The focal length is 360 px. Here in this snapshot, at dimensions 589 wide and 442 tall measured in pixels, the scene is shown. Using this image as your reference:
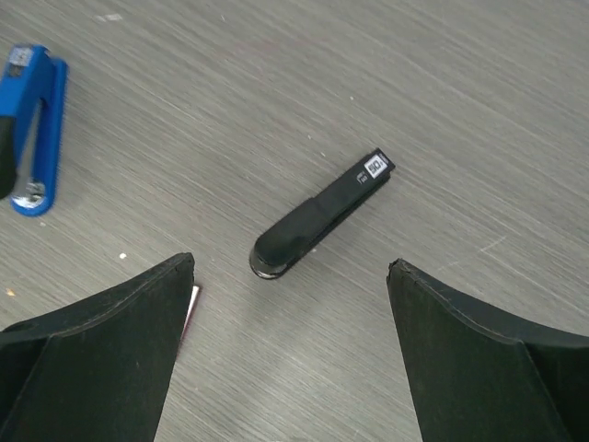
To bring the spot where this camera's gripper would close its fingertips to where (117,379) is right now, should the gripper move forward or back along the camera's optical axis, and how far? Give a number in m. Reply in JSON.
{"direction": "back", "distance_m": 0.062}

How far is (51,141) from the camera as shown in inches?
12.94

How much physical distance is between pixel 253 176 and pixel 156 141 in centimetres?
9.8

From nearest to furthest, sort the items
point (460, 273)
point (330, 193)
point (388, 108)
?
1. point (330, 193)
2. point (460, 273)
3. point (388, 108)

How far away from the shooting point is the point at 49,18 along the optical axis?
357 mm

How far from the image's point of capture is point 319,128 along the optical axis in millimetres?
345

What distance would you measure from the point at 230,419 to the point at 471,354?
283mm

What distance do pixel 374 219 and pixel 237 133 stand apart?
0.151 m

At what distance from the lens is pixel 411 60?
35.8cm

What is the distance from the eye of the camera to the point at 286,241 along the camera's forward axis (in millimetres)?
261

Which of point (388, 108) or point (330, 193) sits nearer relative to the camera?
point (330, 193)

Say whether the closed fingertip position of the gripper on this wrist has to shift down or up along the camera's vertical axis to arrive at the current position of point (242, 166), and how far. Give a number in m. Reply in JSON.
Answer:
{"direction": "up", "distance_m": 0.069}

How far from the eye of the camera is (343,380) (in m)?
0.312

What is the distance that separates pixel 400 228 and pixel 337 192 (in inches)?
3.36

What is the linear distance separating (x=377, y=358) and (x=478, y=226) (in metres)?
0.153

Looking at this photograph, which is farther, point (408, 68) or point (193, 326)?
point (408, 68)

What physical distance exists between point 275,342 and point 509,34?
1.255 feet

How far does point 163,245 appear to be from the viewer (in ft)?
1.070

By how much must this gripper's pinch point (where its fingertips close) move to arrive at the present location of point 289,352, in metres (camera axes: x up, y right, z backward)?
(-0.097, -0.003, -0.165)

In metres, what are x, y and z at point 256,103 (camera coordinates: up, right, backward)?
(0.113, -0.038, -0.348)

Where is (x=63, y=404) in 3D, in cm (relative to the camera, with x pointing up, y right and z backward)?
(-3.5, -4.4, -6.8)

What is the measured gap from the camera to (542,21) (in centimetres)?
36.8

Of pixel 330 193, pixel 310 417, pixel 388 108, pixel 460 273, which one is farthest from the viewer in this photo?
pixel 388 108

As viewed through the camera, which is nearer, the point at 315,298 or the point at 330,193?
the point at 330,193

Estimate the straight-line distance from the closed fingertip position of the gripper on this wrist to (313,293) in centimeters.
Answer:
18.0

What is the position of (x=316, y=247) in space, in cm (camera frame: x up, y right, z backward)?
(-2.4, 1.8, -32.9)

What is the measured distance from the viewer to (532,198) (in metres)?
0.339
